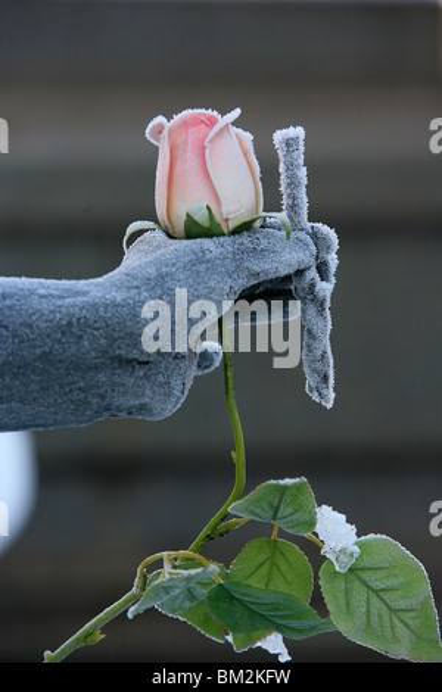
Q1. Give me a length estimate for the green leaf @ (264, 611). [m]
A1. around 0.050 m

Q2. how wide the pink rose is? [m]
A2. around 0.046 m

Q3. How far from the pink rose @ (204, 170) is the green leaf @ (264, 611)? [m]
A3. around 0.184 m

